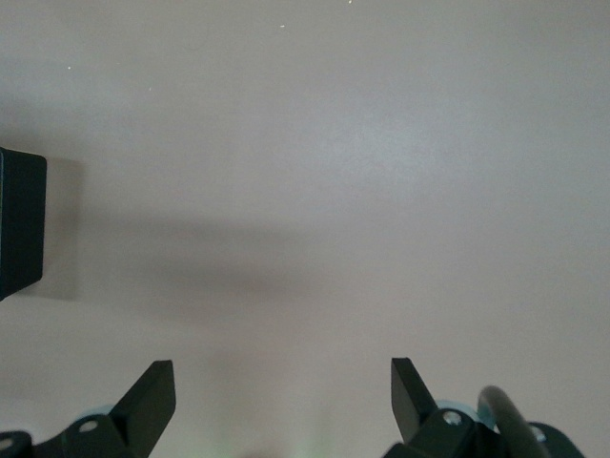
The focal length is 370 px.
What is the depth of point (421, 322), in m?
0.648
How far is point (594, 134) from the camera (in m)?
0.594
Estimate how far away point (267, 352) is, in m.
0.664
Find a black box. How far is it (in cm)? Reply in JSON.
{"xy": [22, 171], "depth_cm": 55.6}
